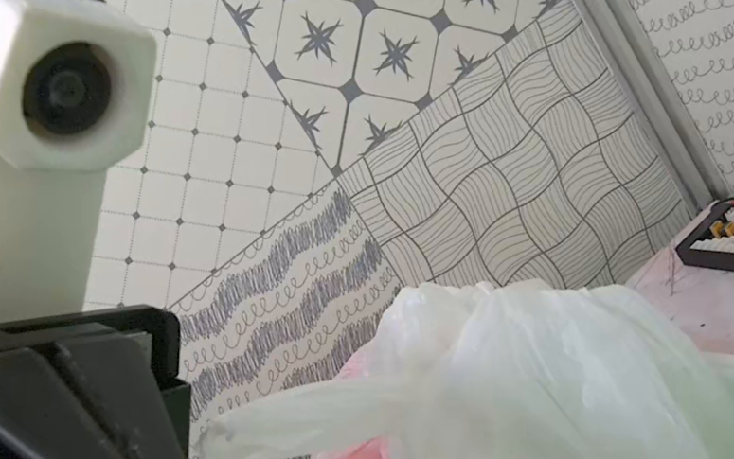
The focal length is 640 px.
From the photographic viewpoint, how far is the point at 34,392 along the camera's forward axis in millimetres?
121

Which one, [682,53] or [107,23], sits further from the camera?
[682,53]

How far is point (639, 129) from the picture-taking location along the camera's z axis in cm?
73.8

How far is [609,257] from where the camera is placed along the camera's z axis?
2.414ft

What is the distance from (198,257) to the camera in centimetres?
59.4

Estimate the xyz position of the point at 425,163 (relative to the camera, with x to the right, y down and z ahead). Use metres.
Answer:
(0.056, -0.063, 0.661)

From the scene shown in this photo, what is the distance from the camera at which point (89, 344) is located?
139 mm

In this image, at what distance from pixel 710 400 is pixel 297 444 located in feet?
0.484

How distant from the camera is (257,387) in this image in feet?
2.033

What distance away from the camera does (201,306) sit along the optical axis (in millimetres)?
597

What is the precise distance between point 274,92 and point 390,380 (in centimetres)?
41.1

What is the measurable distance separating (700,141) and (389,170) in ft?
1.114

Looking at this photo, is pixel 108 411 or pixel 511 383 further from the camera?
pixel 511 383

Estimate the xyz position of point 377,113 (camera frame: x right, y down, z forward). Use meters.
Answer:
(0.007, -0.109, 0.641)

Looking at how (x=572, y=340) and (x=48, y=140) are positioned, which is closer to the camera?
(x=48, y=140)

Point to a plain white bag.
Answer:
[532, 430]

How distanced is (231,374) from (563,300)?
1.399 ft

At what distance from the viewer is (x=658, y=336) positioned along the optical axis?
0.247m
